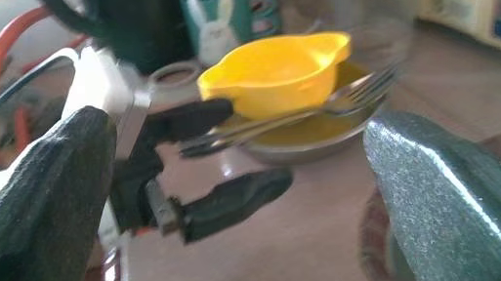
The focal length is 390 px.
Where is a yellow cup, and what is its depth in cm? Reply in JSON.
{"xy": [261, 76], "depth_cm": 39.3}
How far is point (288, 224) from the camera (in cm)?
26.6
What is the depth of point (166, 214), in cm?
20.4
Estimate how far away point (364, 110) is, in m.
0.327
